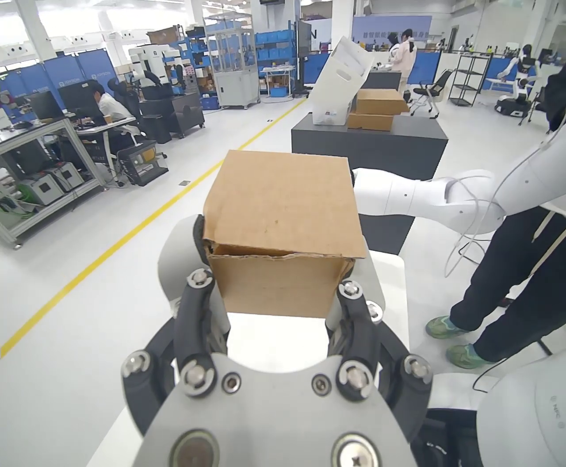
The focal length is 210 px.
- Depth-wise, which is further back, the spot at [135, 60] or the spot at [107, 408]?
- the spot at [135, 60]
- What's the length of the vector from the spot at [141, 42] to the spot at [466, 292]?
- about 27.6 ft
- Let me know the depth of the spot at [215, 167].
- about 9.8 ft
